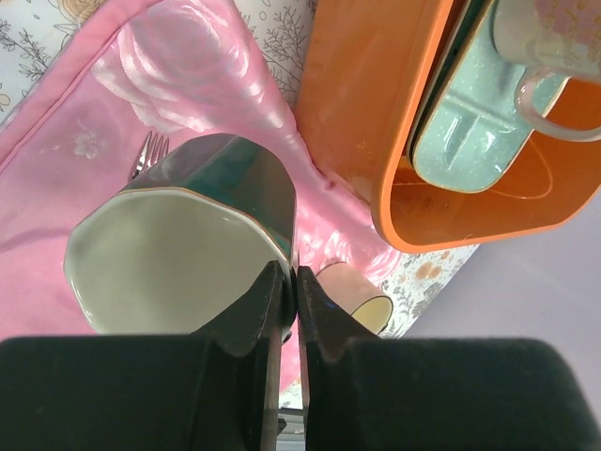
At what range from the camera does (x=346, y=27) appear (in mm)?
268

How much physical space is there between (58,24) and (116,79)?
0.046m

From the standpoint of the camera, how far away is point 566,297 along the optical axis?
65.2 centimetres

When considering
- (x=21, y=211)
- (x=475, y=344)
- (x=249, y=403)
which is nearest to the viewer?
(x=475, y=344)

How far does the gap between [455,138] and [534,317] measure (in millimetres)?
507

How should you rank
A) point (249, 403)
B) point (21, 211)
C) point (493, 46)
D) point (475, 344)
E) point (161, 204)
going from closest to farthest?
point (475, 344), point (249, 403), point (161, 204), point (21, 211), point (493, 46)

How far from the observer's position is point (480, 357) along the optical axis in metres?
0.033

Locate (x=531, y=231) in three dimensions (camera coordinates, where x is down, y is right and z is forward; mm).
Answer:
(3, 262, 401)

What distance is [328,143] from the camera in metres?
0.300

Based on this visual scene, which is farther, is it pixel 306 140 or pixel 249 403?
pixel 306 140

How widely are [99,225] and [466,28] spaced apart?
0.939ft

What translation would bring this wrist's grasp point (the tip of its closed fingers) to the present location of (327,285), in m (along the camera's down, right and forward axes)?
(0.057, 0.047, 0.341)

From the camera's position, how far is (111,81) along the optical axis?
10.54 inches

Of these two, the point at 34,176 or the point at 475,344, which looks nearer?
the point at 475,344

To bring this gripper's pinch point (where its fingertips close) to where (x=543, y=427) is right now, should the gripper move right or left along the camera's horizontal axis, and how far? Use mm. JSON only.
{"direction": "right", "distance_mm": 22}

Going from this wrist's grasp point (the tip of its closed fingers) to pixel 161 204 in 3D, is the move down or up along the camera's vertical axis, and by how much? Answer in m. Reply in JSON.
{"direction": "up", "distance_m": 0.029}

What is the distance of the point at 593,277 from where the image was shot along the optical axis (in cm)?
64.1

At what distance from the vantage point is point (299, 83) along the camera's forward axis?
1.172 feet

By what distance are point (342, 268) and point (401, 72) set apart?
1.068 ft

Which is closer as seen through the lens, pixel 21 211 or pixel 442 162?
pixel 21 211

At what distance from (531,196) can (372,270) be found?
22.8 cm

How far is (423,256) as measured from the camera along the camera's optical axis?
641 mm

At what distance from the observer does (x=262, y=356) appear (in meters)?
0.079

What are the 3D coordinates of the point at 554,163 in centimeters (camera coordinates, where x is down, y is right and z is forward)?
(-8.5, 33.7, 46.9)

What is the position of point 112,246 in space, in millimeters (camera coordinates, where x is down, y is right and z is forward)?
(7, -72, 147)

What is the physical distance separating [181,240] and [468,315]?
2.333 ft

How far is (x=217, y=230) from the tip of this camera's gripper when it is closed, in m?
0.046
